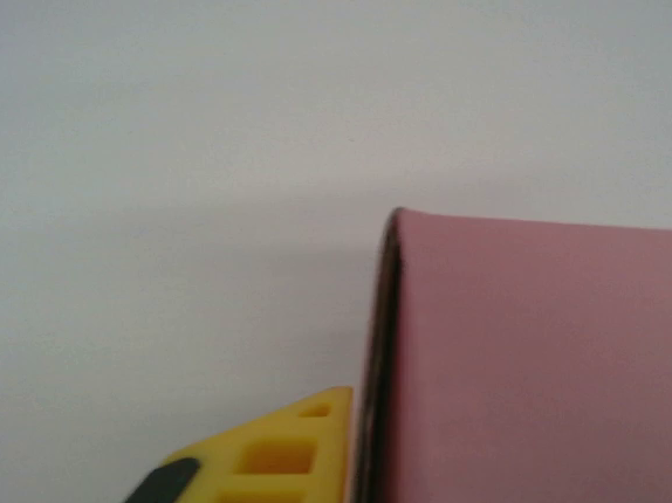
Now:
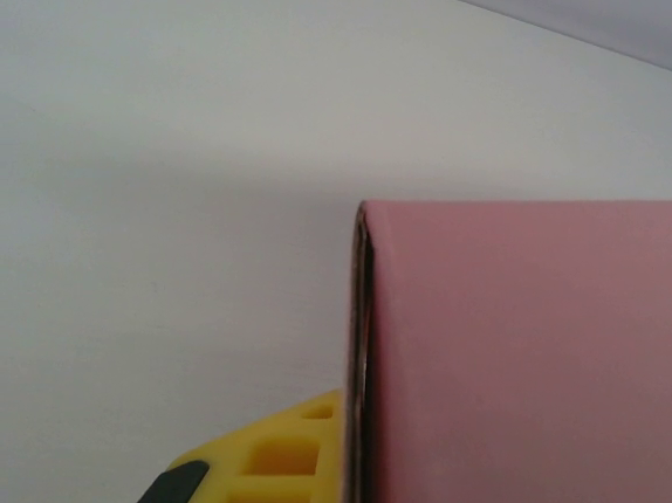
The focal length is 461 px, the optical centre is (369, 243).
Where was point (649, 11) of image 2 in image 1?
out of view
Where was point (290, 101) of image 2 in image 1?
[138, 139]
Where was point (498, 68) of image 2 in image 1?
[448, 2]
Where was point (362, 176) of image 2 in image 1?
[235, 211]
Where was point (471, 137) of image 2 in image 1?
[412, 103]
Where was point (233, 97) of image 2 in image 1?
[57, 160]
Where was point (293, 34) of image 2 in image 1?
[152, 55]
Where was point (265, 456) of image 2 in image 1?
on the gripper
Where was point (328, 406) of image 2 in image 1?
on the gripper
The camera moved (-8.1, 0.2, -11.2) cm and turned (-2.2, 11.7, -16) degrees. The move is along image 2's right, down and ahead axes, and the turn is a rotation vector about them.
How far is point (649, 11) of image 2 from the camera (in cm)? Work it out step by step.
In image 1: out of view, so can't triangulate
Depth ≈ 51.6 cm
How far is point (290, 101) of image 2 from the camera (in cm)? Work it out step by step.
In image 1: (138, 139)
Lens distortion: small
Corrected for the turn = (138, 139) rotated by (2.2, -11.7, 16) degrees = (50, 23)
Shift in x = 50 - 290 = -240 px
Pixels from centre = 50 - 369 = -319 px
Depth = (focal length · move right - pixels from centre · move ahead) / shift = (461 · (-8.1) - (-319) · (-11.2)) / (-240) = (-3734.1 - 3572.8) / (-240) = -7306.9 / (-240) = 30.4 cm
